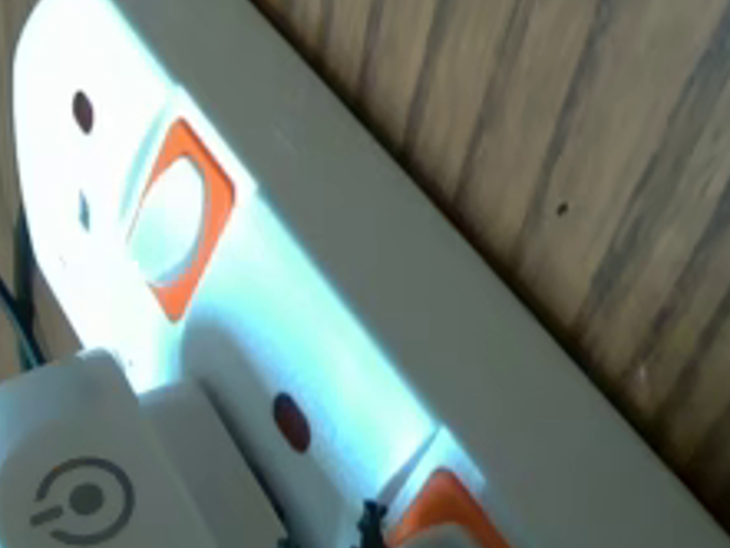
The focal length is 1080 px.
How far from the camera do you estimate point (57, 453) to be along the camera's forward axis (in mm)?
110

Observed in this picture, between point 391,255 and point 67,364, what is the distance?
38 millimetres

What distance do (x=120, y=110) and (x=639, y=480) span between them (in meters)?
0.080

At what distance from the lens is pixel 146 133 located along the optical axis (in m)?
0.135

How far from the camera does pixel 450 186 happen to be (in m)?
0.121

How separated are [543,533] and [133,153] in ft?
0.236

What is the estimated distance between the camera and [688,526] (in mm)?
99

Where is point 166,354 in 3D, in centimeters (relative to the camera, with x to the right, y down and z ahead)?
(-2.6, 1.0, 14.0)

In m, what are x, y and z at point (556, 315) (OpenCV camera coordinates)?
(0.020, 0.004, 0.112)

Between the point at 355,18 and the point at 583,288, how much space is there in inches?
1.72

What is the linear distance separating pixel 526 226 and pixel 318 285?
0.89 inches

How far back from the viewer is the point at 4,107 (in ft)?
0.919

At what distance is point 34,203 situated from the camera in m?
0.176

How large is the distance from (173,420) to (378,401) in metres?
0.028

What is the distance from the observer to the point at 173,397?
12.6 centimetres

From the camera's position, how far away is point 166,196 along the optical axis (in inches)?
5.22

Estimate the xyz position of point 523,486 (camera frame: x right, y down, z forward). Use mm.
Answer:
(14, 19, 99)

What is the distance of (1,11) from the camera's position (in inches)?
9.99
